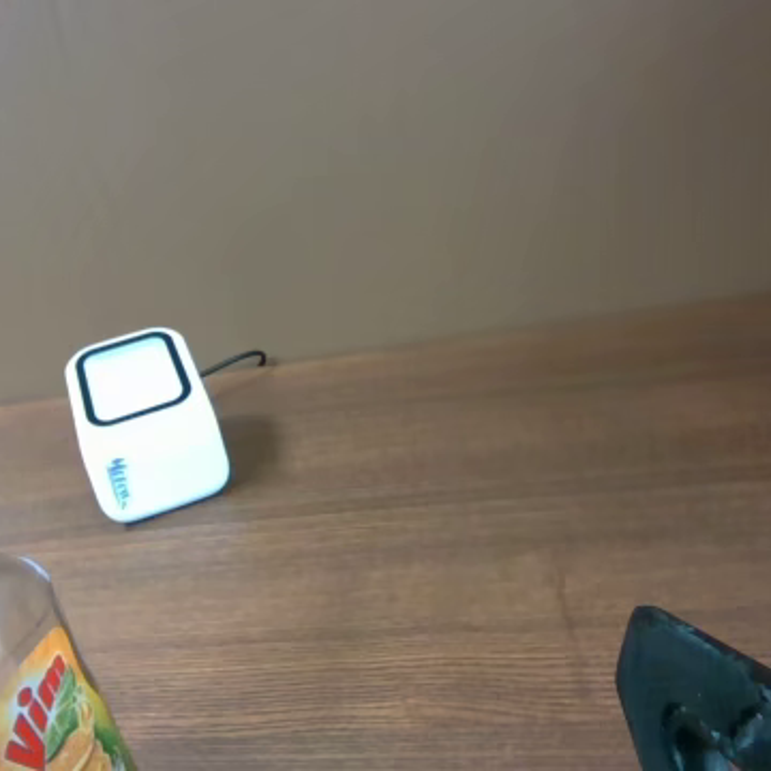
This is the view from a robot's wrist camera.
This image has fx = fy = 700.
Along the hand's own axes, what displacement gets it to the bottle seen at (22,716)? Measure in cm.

The fingertips will meet the bottle seen at (22,716) after a gripper-frame move of 7.9 cm left, 10.5 cm down and 7.4 cm forward.

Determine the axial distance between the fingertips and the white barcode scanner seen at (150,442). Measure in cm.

Estimated 31.8 cm.

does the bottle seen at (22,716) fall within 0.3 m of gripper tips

Yep

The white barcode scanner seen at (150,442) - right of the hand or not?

Nope

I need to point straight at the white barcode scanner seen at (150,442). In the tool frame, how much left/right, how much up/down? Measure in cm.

It's 8.8 cm left and 14.8 cm down in the gripper's frame.

